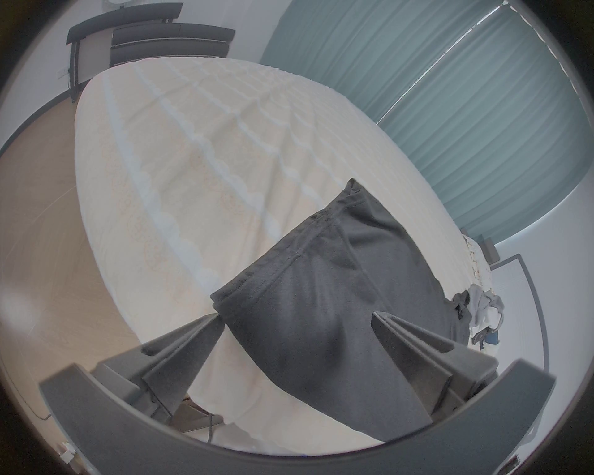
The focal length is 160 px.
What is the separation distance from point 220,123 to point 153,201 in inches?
5.67

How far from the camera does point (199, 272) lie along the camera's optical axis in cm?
10.2

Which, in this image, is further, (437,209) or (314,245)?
(437,209)

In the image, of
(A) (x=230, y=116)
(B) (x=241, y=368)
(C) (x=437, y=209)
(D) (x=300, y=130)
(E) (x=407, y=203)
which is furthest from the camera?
(C) (x=437, y=209)

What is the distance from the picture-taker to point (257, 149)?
186mm

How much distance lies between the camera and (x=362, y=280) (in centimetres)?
16.4

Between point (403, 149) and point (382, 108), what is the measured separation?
0.427 meters

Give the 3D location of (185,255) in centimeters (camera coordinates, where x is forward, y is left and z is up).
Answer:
(10.2, 8.0, -1.3)

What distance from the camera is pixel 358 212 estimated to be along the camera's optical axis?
0.687ft

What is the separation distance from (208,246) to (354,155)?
363 mm

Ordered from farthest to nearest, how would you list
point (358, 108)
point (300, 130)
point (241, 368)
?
point (358, 108)
point (300, 130)
point (241, 368)

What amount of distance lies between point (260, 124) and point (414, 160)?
1.598 meters

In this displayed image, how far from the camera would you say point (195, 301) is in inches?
3.69

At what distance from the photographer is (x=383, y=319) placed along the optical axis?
3.05 inches

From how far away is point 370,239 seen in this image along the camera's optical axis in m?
0.203

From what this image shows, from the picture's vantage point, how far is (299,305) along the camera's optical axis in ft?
0.386

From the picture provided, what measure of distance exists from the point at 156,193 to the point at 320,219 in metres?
0.159

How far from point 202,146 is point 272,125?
0.135 meters

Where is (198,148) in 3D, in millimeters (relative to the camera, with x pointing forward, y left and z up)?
(143, 105, 96)

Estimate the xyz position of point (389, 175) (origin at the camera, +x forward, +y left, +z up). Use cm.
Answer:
(41.4, -27.3, 18.3)

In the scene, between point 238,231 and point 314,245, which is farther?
point 314,245

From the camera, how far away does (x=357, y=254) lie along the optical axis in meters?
0.176
